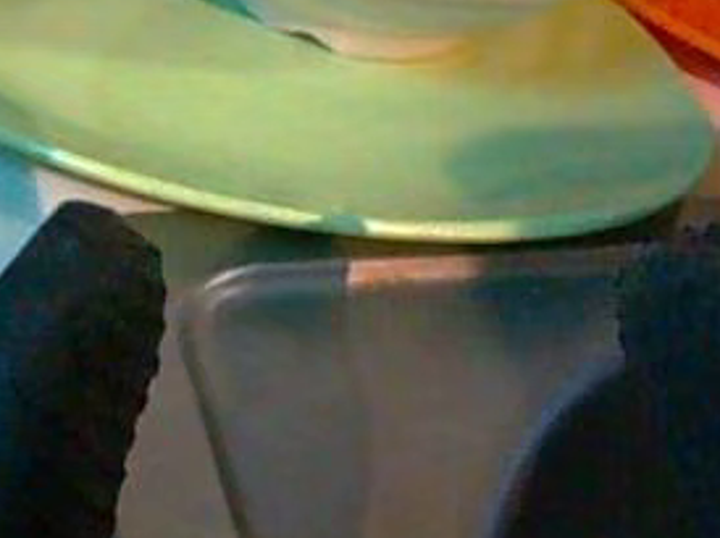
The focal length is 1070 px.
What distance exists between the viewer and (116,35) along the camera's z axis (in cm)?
23.9

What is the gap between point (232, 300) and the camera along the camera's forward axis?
0.19m

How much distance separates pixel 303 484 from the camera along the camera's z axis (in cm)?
16.2

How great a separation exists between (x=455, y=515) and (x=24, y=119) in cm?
10.7

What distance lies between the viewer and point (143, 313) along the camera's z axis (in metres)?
0.09

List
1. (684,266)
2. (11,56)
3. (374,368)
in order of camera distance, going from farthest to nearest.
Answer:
(11,56) > (374,368) > (684,266)

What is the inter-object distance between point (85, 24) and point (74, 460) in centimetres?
18.2

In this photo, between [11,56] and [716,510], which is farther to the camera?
[11,56]

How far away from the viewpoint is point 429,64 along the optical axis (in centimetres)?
25.8

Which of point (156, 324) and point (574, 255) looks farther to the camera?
point (574, 255)

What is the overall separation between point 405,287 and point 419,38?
0.231 ft

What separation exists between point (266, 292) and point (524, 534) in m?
0.06

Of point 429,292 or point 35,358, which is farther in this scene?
point 429,292

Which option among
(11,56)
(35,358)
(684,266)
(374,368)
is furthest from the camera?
(11,56)

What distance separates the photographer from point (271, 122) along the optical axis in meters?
0.22

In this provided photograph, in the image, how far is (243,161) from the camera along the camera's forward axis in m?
0.21

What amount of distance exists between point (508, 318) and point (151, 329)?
0.12m

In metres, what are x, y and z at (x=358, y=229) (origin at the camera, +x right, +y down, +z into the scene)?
(0.000, -0.007, 0.189)

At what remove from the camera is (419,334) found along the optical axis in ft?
0.64

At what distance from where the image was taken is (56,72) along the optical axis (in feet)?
0.72

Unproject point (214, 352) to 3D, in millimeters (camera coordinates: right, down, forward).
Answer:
(-25, 14, 177)

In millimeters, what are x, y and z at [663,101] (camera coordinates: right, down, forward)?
(77, -43, 265)

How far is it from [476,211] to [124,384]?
12.4cm
